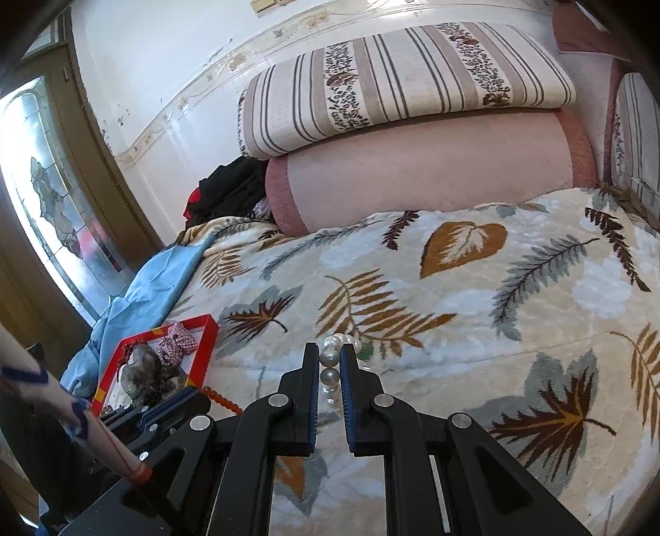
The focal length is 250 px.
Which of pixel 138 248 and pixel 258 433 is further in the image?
pixel 138 248

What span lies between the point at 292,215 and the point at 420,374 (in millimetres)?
466

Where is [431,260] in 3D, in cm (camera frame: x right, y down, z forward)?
(14.2, -3.3, 32.0)

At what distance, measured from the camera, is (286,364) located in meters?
0.276

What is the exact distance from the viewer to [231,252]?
1.897 feet

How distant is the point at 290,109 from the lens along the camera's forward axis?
41.4 cm

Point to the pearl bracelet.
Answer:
[331,371]

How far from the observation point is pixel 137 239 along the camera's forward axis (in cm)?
100.4

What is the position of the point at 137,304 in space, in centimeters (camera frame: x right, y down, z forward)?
(-51.7, 5.3, 55.3)

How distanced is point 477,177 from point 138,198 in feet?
4.576

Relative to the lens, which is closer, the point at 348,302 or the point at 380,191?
the point at 348,302

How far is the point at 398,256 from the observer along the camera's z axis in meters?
0.357

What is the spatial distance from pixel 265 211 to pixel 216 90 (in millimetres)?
539

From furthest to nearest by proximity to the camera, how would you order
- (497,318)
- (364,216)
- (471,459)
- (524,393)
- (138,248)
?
(138,248)
(364,216)
(497,318)
(524,393)
(471,459)

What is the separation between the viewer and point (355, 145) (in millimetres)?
445

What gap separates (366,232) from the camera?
0.449m

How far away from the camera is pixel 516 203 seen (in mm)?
352

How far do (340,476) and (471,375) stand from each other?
14.3cm
